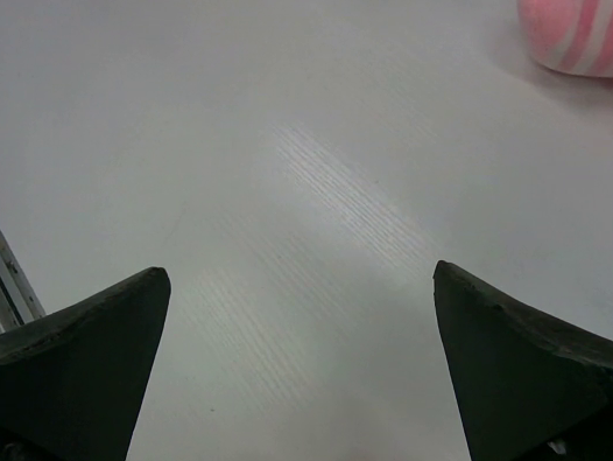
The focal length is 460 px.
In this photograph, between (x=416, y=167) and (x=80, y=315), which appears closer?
(x=80, y=315)

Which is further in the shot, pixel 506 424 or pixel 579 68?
pixel 579 68

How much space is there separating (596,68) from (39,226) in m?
0.48

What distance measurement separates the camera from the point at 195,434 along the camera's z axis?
13.53 inches

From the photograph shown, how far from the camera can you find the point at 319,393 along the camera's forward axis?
32.3 cm

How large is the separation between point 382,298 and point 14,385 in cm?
27.1

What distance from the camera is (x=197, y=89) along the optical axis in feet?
1.40

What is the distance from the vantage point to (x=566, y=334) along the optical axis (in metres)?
0.09

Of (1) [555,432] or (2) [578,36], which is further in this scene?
(2) [578,36]

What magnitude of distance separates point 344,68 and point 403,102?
0.06 m

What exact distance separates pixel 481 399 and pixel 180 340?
0.983 feet

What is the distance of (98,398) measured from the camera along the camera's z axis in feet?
0.34

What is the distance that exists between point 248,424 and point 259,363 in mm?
42

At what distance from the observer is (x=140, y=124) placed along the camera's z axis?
0.44 m

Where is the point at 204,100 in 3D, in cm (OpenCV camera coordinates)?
(-9.3, -11.9, 42.0)

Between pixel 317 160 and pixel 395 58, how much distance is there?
105 millimetres

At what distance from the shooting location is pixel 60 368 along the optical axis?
8.8 centimetres

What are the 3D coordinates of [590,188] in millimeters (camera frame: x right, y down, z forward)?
(189, -28, 300)

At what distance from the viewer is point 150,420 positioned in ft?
1.17

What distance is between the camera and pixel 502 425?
0.10 meters

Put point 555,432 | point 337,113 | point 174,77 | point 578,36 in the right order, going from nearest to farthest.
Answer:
1. point 555,432
2. point 578,36
3. point 337,113
4. point 174,77

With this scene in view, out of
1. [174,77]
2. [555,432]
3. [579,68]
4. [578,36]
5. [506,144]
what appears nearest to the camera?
[555,432]

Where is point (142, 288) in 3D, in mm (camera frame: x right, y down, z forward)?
(-45, 16, 128)
